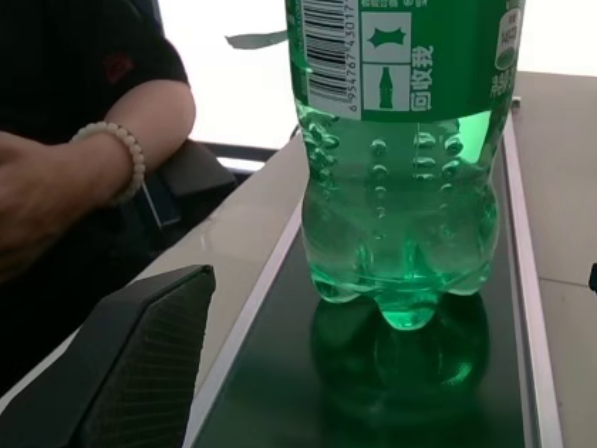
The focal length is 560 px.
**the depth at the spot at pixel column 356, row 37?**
roughly 5.1 inches

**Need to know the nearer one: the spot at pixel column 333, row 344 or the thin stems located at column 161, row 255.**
not in this picture

